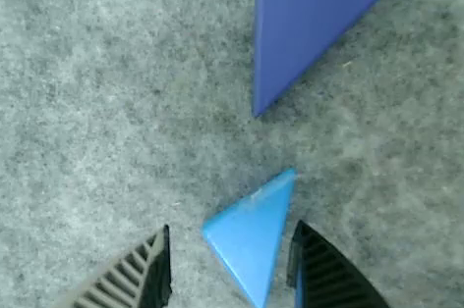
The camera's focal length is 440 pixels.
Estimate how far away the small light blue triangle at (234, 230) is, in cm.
13.7
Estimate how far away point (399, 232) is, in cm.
14.5
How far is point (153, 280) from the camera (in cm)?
10.5
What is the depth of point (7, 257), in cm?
14.7
